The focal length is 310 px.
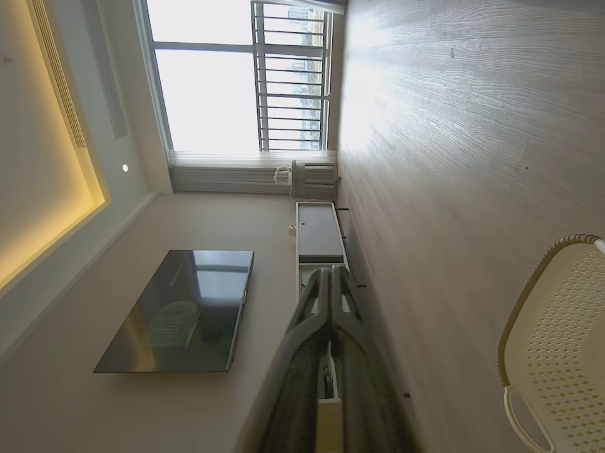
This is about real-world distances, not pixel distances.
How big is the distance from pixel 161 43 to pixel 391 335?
377.0 centimetres

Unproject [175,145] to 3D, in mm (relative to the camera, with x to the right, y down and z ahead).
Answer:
(-1567, -1014, 3988)

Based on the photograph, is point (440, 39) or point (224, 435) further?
point (224, 435)

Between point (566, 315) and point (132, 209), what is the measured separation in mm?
4018

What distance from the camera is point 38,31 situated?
8.876 feet

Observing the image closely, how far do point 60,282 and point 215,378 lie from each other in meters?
1.81

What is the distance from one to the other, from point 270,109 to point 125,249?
7.153 ft

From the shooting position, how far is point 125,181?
3614 millimetres

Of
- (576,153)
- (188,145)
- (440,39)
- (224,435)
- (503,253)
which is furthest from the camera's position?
(188,145)

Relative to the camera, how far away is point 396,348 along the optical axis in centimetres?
161.0

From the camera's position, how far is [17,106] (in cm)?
262.2

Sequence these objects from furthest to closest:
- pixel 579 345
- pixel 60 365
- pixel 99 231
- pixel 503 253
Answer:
1. pixel 99 231
2. pixel 60 365
3. pixel 503 253
4. pixel 579 345

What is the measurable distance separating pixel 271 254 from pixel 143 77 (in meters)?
2.39

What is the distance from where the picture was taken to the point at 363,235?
233.8 cm

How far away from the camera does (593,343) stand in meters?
0.43

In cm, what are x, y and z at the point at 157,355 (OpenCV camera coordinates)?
(-85.6, 76.8, 190.8)

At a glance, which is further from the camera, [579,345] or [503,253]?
[503,253]

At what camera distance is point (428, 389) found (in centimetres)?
119.3

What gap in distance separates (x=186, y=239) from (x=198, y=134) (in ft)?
4.91

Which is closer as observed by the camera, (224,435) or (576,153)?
(576,153)

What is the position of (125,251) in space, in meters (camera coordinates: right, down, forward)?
(-1.641, 0.232, 3.018)

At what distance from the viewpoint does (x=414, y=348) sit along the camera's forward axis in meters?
1.34

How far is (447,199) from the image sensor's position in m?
1.01
